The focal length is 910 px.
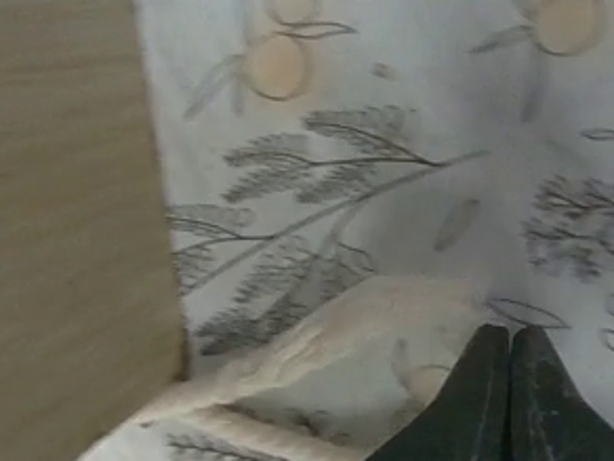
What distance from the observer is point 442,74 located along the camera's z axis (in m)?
0.142

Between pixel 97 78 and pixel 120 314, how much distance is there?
38mm

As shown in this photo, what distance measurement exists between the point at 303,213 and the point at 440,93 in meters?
0.032

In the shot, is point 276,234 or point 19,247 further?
point 276,234

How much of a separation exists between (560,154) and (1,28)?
8.1 cm

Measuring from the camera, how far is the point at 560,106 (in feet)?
0.446

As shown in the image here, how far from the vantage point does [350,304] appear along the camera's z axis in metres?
0.159

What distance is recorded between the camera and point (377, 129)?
0.149 meters

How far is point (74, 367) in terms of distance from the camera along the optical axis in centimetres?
14.9

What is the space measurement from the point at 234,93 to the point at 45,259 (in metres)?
0.039

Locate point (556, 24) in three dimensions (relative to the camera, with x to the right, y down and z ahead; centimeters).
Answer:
(3.7, -3.1, 13.3)

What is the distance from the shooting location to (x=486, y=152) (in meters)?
0.143

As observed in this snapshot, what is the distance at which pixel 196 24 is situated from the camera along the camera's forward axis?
0.513 ft

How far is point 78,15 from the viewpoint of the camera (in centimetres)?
14.8

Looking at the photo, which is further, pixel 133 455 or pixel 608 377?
pixel 133 455

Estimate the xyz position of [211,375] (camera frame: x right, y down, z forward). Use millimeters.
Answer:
(-16, 26, 174)

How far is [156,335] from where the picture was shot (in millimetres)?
167

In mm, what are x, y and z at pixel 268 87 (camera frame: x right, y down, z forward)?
(-6, -23, 154)

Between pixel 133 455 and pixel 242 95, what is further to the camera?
pixel 133 455

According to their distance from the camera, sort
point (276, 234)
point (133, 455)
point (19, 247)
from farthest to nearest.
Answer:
point (133, 455), point (276, 234), point (19, 247)

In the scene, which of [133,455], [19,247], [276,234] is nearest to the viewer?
[19,247]

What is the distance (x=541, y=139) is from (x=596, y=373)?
0.040m

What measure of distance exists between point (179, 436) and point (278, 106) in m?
0.067
